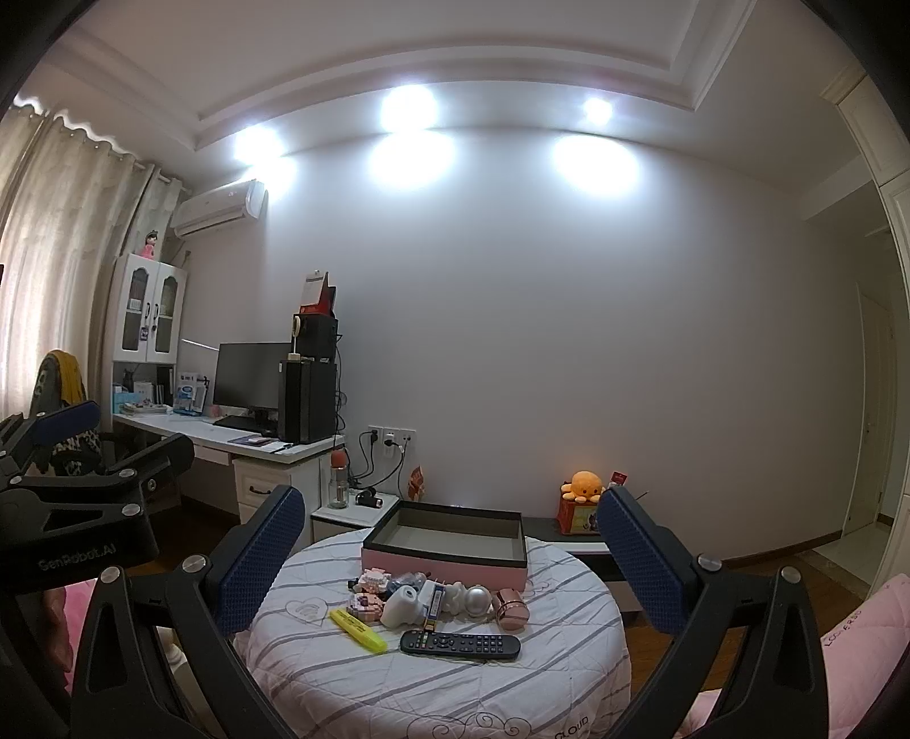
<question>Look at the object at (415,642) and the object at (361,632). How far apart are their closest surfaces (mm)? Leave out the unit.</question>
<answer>22</answer>
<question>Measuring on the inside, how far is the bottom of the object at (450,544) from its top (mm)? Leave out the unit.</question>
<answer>51</answer>
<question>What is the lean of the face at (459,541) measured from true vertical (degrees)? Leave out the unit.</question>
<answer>88</answer>
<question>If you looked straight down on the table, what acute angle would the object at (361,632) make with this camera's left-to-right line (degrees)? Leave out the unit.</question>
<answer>36</answer>
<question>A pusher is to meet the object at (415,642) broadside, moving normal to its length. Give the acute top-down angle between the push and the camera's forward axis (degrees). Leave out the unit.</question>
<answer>3</answer>
